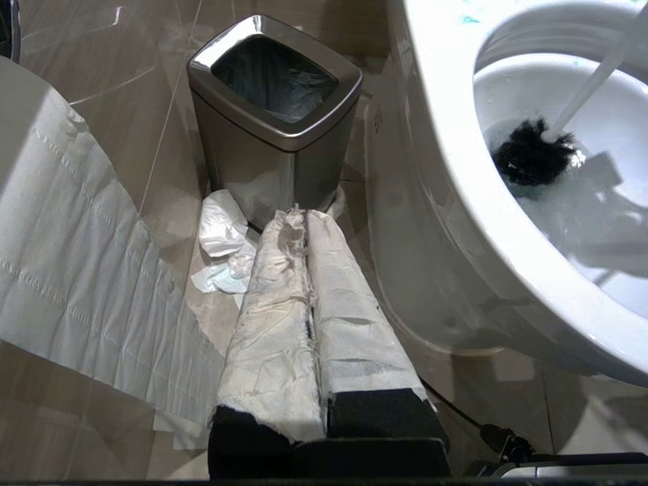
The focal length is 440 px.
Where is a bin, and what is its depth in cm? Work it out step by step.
Pixel: (274, 85)
Opposite edges: (201, 134), (356, 101)
Span in the image = √((356 − 201)² + (134 − 101)²) = 158 px
Actual span ≈ 24.6 cm
Depth = focal length × actual span ÷ span in the image = 440 × 24.6 ÷ 158 = 68.5 cm
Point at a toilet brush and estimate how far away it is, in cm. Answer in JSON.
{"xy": [532, 157], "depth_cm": 59.5}
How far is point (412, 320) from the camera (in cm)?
76.4
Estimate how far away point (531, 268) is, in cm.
35.2
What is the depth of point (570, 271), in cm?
35.1
